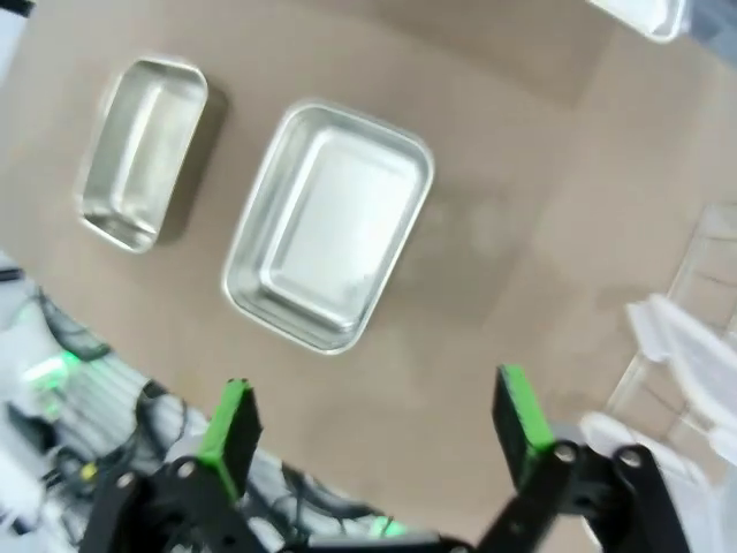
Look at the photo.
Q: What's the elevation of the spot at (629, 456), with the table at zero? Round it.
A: Relative to the table, the height of the spot at (629, 456) is 11 inches.
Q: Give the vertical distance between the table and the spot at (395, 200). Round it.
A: Measured up from the table, the spot at (395, 200) is at 0 inches.
